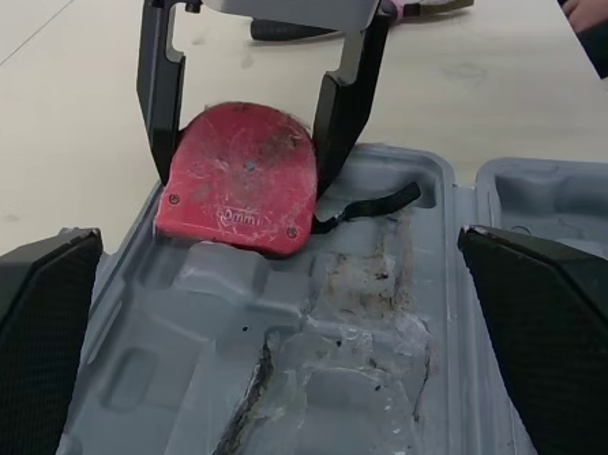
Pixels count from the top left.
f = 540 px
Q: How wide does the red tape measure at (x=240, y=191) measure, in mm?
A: roughly 56mm
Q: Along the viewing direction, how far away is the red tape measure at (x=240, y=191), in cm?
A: roughly 20.4cm
